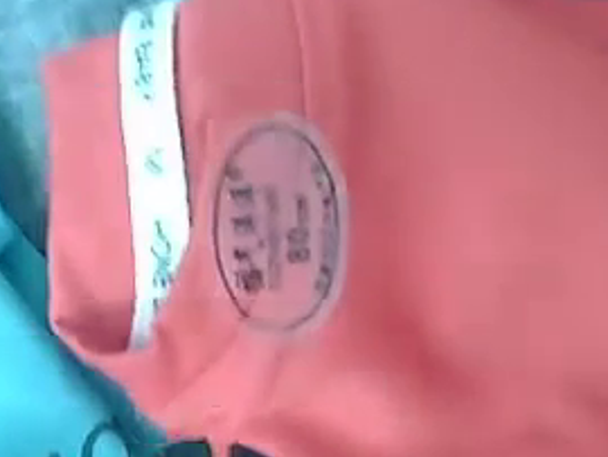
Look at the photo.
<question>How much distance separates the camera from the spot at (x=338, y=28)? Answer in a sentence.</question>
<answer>It's 6.7 in away.</answer>
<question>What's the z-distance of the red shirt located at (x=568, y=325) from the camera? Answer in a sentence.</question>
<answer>The depth is 7.1 in.</answer>
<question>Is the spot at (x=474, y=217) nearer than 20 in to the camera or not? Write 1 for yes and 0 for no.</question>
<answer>1</answer>
